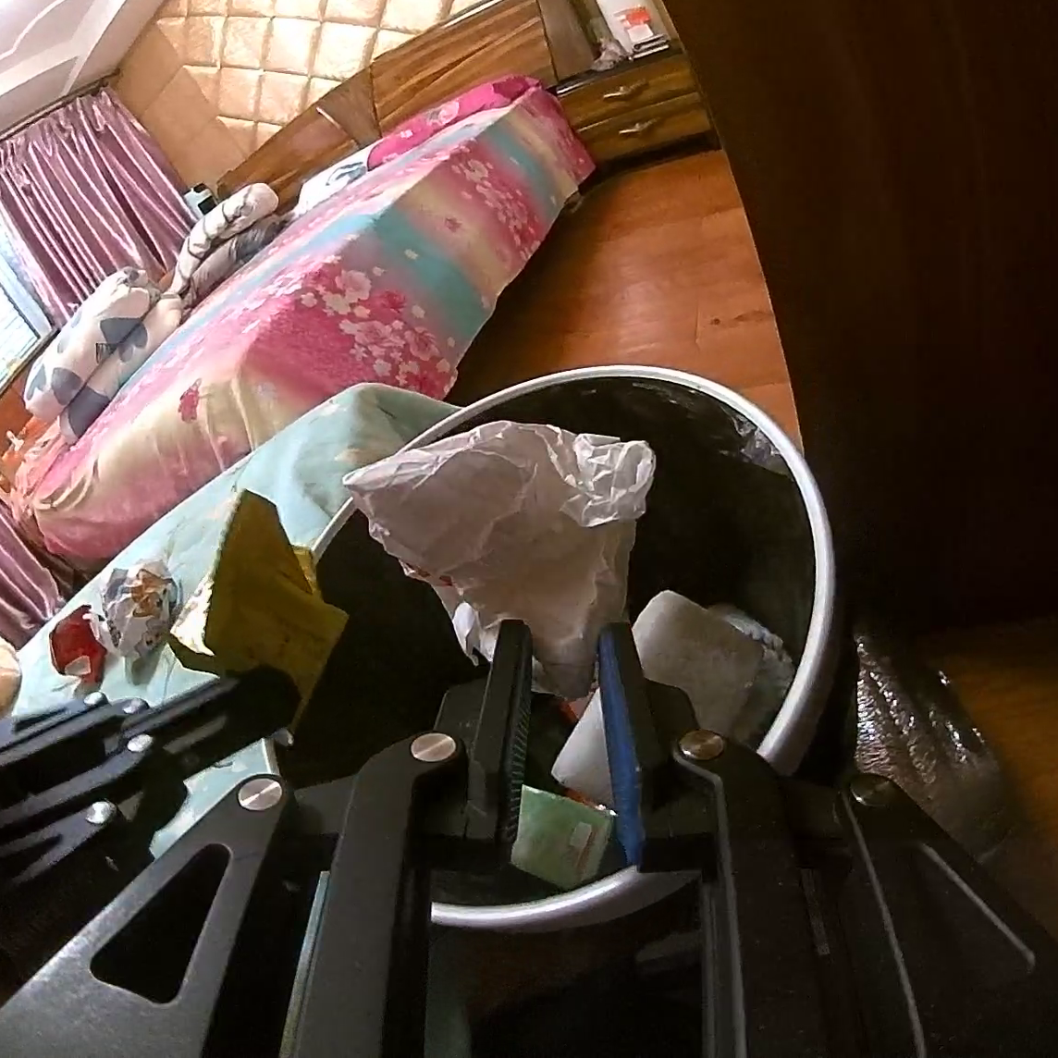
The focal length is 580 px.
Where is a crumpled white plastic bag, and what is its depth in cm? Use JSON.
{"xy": [518, 512], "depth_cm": 11.0}
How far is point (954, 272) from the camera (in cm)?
24.6
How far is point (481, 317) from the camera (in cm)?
112.4
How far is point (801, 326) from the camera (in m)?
0.301
